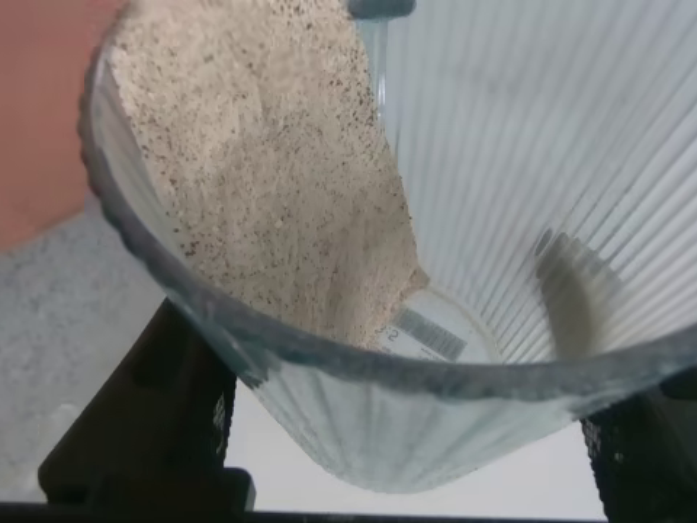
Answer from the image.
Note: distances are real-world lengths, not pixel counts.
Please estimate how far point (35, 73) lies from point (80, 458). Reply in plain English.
My estimate is 7.7cm.
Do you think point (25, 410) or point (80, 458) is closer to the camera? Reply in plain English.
Point (80, 458) is closer to the camera.
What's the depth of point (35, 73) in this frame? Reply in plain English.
It's about 9.6cm away.
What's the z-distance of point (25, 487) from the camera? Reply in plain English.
26.4cm from the camera.
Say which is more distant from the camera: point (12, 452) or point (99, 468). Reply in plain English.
Point (12, 452), by depth.
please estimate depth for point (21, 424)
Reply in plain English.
It's roughly 23.4cm from the lens.
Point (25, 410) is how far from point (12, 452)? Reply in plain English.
Close to 2.5cm.
